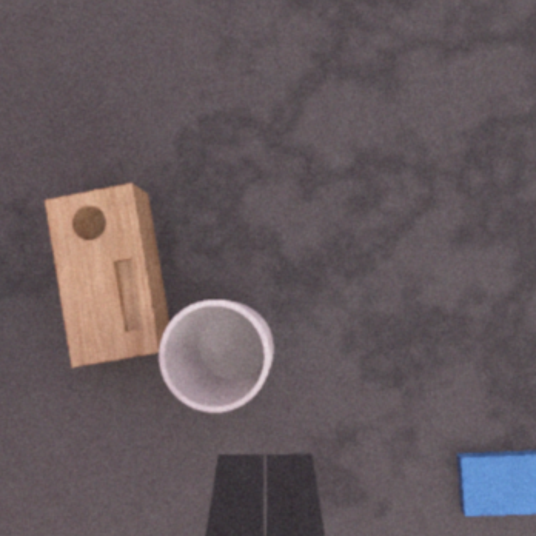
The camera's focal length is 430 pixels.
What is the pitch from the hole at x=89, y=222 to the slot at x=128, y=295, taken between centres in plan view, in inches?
1.4
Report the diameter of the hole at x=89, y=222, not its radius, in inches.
0.6
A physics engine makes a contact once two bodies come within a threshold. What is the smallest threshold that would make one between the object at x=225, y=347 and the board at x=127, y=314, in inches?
0.4
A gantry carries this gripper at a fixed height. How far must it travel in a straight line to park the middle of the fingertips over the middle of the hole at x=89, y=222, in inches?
4.6
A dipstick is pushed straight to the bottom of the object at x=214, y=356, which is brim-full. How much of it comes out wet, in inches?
1.7
